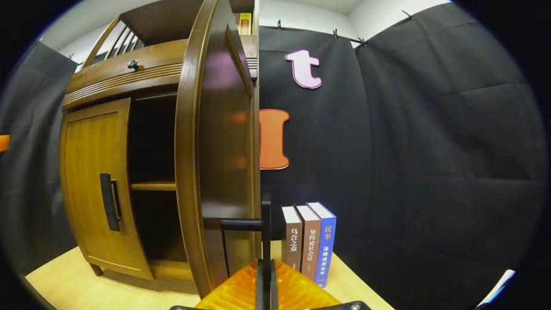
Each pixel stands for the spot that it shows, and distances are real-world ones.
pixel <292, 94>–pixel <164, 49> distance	689 millimeters.
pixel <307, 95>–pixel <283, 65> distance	236 millimeters.
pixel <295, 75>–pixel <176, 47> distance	708 millimeters.
